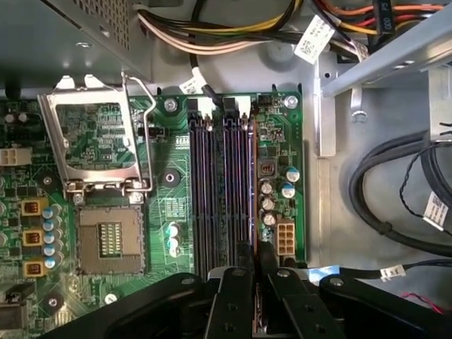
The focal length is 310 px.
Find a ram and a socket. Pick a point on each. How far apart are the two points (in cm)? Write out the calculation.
Ram: at (254, 191), depth ≈ 17.8 cm
Socket: at (107, 233), depth ≈ 18.6 cm
Difference across the image ≈ 9.2 cm
Depth difference = 18.6 - 17.8 = 0.8 cm
Straight-line distance = √(difference across the image² + depth difference²) = √(9.2² + 0.8²) = 9.2 cm
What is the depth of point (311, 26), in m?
0.156
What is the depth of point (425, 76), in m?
0.147
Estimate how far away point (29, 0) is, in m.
0.082
